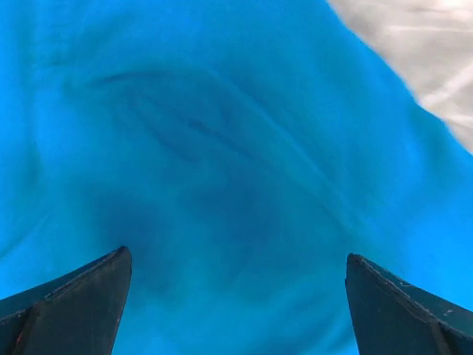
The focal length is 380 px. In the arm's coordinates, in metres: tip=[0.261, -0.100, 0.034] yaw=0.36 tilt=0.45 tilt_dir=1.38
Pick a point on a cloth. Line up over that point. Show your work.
Cloth: pixel (209, 127)
Going straight down, the gripper lands at: (227, 231)
Error right in the image ~ -0.005 m
Error up in the image ~ 0.048 m
Image right, in the arm's axes = (cos(yaw), sin(yaw)) = (cos(0.36), sin(0.36)) = (0.936, 0.352)
Image up, in the arm's axes = (-sin(yaw), cos(yaw)) = (-0.352, 0.936)
Move = error right * image right + error up * image up = -0.005 * (0.936, 0.352) + 0.048 * (-0.352, 0.936) = (-0.022, 0.043) m
New position = tip + move = (0.261, -0.100) + (-0.022, 0.043) = (0.239, -0.057) m
Distance to move = sqrt((-0.022)**2 + 0.043**2) = 0.048 m
Lined up already (within 0.02 m)? 0.048 >= 0.02, so no
